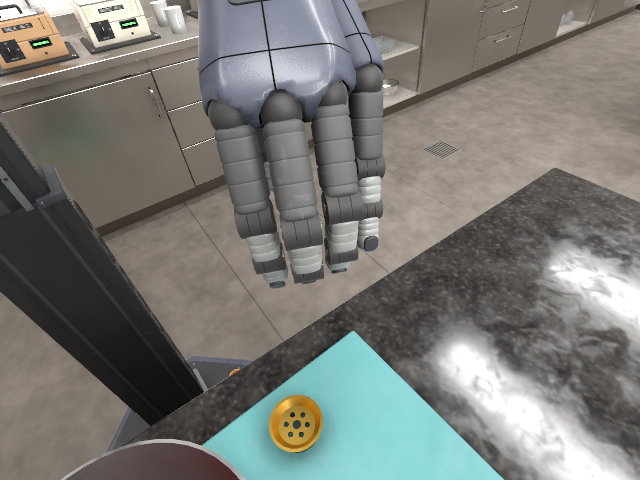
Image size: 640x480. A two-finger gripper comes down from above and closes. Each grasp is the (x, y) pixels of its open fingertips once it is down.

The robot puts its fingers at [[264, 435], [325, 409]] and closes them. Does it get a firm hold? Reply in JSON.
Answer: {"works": true}

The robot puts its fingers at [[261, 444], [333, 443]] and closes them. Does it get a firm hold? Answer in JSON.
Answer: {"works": true}

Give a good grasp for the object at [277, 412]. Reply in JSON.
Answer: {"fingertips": [[263, 444], [331, 412]]}

